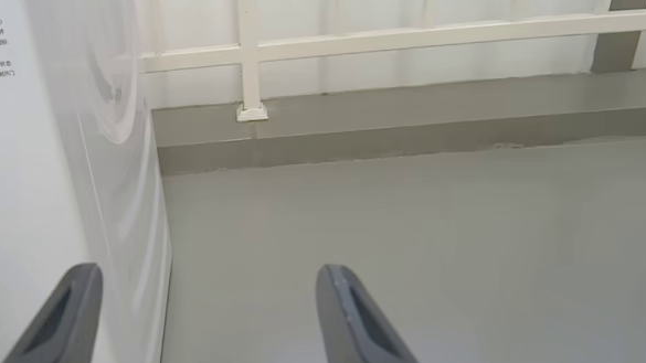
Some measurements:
Compared with the point at (x=356, y=216), is the point at (x=175, y=126) closer to the camera?

No

How far into the scene is the point at (x=231, y=102), counting from the camera?

About 118.7 cm.

Is distance camera to the point at (x=42, y=169) smaller than 60 cm?

Yes

Straight-line distance, the point at (x=202, y=86) to the point at (x=226, y=103)?

They're about 6.6 cm apart.

What's the distance from my viewpoint to the point at (x=202, y=86)?

Its depth is about 116.3 cm.

depth from camera for the point at (x=188, y=36)

That's 105.5 cm.

Depth to the point at (x=226, y=103), please.

118.9 cm from the camera.

